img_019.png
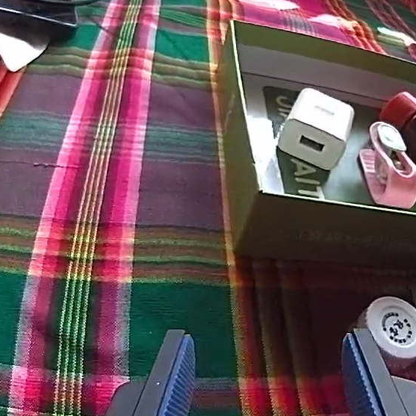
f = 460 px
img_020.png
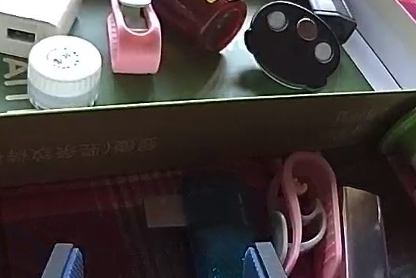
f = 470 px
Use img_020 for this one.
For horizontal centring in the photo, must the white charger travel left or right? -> right
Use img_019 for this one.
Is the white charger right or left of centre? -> right
